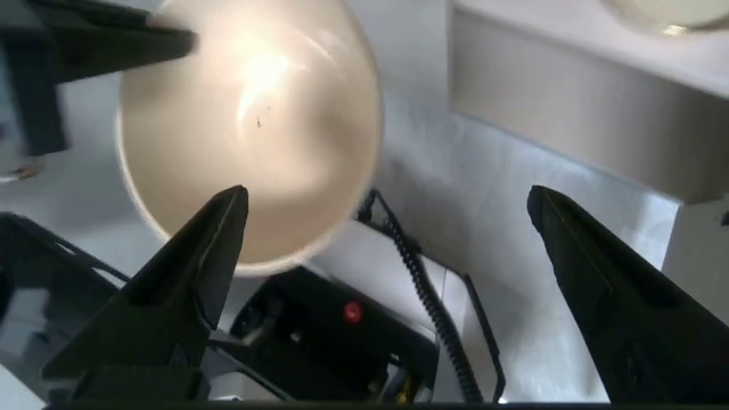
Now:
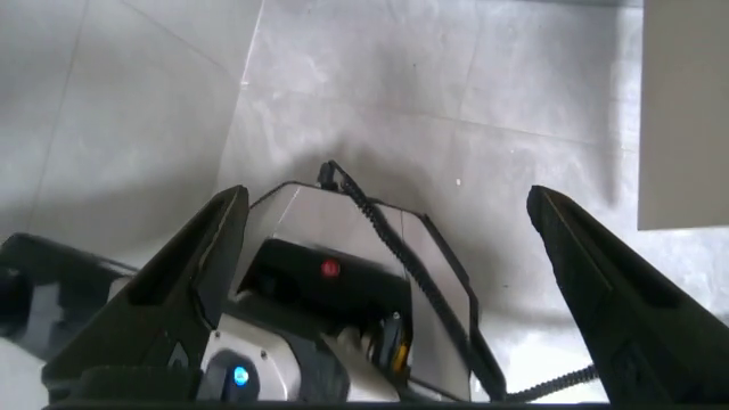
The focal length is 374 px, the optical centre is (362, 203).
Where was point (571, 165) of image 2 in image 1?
[561, 343]
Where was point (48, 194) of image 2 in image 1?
out of view
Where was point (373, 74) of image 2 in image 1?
[381, 182]
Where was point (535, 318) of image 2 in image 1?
out of view
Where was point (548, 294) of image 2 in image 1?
out of view
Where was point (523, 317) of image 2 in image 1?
out of view
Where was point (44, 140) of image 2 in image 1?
out of view
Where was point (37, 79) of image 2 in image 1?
out of view
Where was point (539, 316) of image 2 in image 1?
out of view
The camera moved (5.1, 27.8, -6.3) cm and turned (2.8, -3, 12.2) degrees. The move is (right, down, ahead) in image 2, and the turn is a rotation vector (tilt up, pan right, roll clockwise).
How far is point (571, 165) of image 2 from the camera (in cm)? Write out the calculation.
Same point in image 1: (561, 343)
Lens distortion: small
Without the rotation = (561, 343) rotated by (-2.8, 3, -12.2) degrees = (619, 319)
Parallax in y = 319 - 165 = 154 px
Pixels from centre = 319 - 203 = 116 px
Depth = (focal length * move down - pixels from centre * move ahead) / parallax = (374 * 27.8 - 116 * (-6.3)) / 154 = (10397.2 - (-730.8)) / 154 = 11128 / 154 = 72.3 cm
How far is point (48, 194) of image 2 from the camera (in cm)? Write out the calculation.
Same point in image 1: out of view, so can't triangulate
Depth ≈ 60.6 cm
